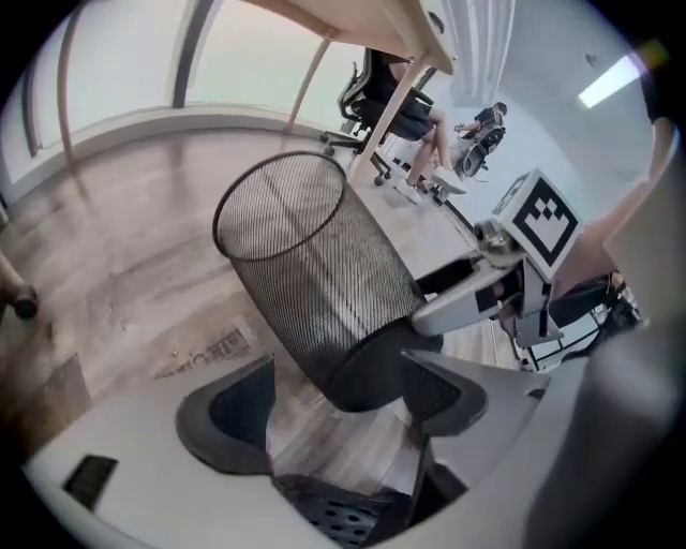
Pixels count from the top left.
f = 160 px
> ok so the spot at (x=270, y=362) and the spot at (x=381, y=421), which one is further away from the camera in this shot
The spot at (x=381, y=421).
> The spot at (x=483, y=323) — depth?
69.0 centimetres.
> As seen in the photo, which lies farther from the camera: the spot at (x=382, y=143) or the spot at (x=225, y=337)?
The spot at (x=382, y=143).
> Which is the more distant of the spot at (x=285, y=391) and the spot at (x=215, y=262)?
The spot at (x=215, y=262).
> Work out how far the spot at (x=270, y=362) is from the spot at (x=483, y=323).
105.8 centimetres.
